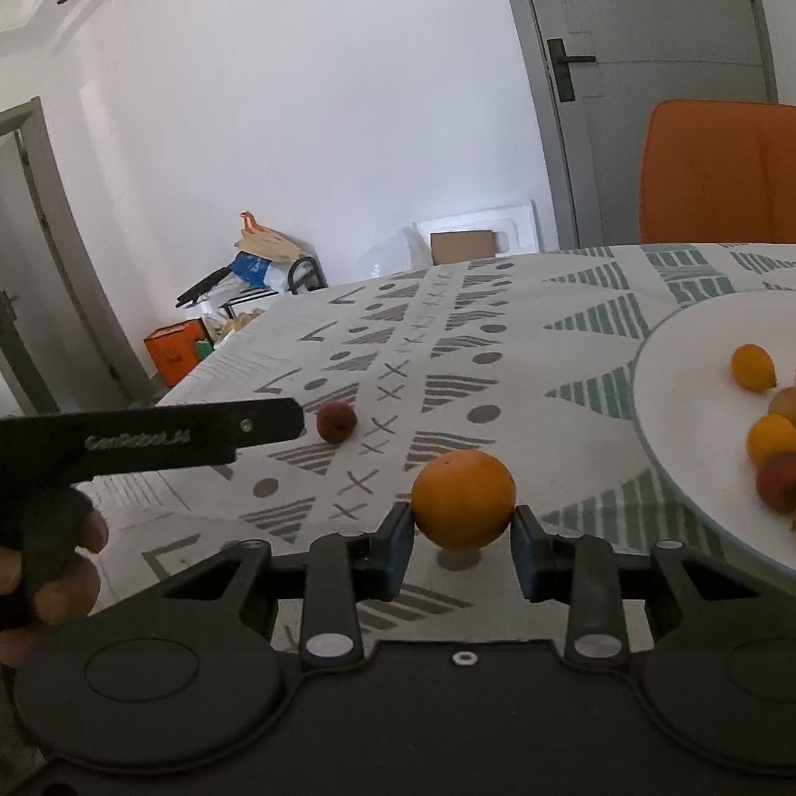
**Question:** With only the camera's flash lighting them and equally reflective surfaces, which should I tell someone will look dimmer, the small orange fruit near (x=463, y=496) or the small red fruit near (x=337, y=418)?
**Answer:** the small red fruit

**Question:** Would shifting the small red fruit near (x=337, y=418) a little to the right in the picture bring it closer to the small orange fruit near (x=463, y=496) there?
**Answer:** yes

**Question:** Splitting the image down the middle, would the right piece hold less or more of the white plate near (x=695, y=418) than the left piece?
**Answer:** more

**Question:** If the small orange fruit near (x=463, y=496) and the small red fruit near (x=337, y=418) swapped places, on which side of the small red fruit near (x=337, y=418) would the small orange fruit near (x=463, y=496) then be in the image, right or left?
**Answer:** left

**Question:** To set a cup down as far from the white plate near (x=695, y=418) as possible, which side of the image should it go on, left or right?
**Answer:** left

**Question:** To stretch a string straight from the camera to one object, which needs the shorter string, the small red fruit near (x=337, y=418) or the small orange fruit near (x=463, y=496)?
**Answer:** the small orange fruit

